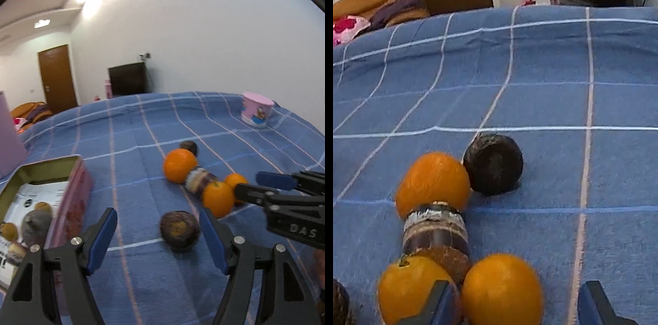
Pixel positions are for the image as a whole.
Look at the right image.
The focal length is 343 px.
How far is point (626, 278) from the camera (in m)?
0.15
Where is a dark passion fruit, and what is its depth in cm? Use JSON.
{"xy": [494, 163], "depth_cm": 20.2}
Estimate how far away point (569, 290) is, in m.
0.15
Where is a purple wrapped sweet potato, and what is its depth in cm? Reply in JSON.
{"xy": [437, 230], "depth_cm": 15.7}
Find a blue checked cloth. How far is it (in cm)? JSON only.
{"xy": [650, 163], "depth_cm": 21.4}
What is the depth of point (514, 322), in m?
0.13
